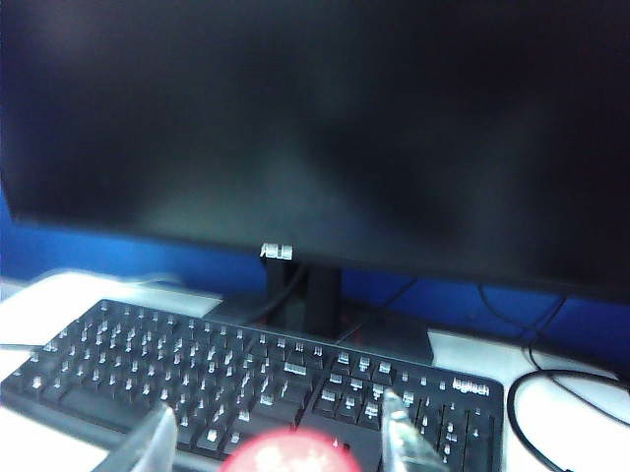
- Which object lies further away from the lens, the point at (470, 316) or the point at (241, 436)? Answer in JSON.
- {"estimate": "point at (470, 316)"}
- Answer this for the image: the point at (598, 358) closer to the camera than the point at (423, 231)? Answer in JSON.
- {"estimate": false}
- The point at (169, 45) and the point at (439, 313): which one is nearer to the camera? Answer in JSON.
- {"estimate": "point at (169, 45)"}
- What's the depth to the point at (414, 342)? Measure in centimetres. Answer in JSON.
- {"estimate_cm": 48.5}
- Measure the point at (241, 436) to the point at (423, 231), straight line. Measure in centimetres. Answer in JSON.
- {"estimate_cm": 21.5}
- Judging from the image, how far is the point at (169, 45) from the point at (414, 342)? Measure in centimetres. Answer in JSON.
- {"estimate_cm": 36.8}
